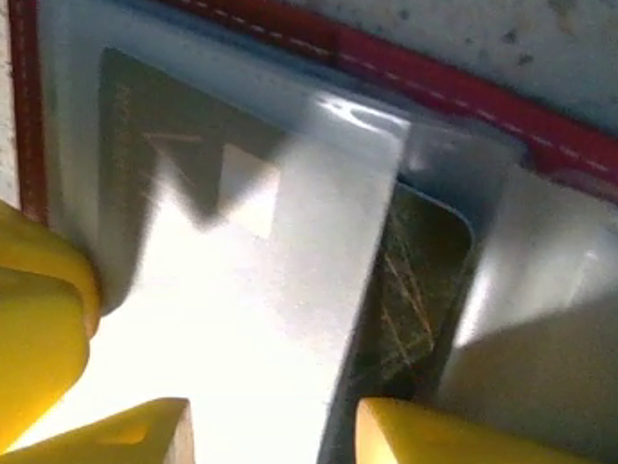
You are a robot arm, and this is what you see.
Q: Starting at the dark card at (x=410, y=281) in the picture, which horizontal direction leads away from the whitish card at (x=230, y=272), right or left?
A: right
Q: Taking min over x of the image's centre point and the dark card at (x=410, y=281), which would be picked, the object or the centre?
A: the centre
